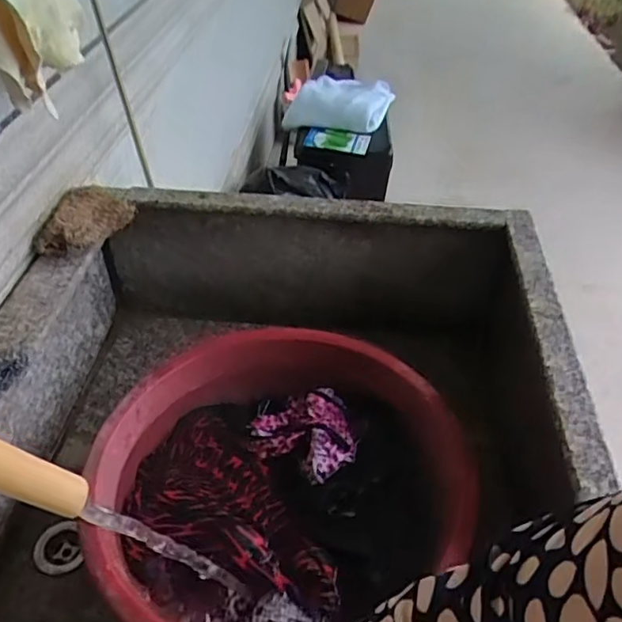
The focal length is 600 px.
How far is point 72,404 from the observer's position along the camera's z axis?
0.77 metres

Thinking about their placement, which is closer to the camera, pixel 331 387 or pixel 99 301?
pixel 331 387

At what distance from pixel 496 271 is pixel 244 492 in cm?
48.0

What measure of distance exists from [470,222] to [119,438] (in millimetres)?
491

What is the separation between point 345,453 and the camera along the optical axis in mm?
637

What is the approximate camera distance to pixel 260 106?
1810 millimetres

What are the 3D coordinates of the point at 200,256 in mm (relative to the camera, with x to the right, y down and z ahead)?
(-156, -77, 848)

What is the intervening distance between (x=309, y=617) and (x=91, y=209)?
494 millimetres

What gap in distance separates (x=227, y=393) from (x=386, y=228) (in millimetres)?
291

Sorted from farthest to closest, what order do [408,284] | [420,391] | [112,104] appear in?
[408,284] → [112,104] → [420,391]

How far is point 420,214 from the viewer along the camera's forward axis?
2.528ft

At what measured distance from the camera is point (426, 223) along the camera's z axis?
770 millimetres

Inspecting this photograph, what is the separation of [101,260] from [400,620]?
2.171 feet

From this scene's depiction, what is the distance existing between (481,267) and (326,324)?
0.26 meters

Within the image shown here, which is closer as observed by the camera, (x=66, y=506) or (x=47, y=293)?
(x=66, y=506)

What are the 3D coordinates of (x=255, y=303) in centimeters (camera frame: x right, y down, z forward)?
(-8.5, -1.2, 91.6)

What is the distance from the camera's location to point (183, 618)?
51.6 centimetres

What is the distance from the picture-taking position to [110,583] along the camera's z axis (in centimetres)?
50.3

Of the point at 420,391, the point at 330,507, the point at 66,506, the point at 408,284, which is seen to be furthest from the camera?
the point at 408,284

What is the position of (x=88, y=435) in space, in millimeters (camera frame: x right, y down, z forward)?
(-282, 158, 757)

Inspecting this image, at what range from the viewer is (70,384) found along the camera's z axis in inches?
30.19

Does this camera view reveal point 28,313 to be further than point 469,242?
No

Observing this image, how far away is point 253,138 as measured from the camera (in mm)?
1841
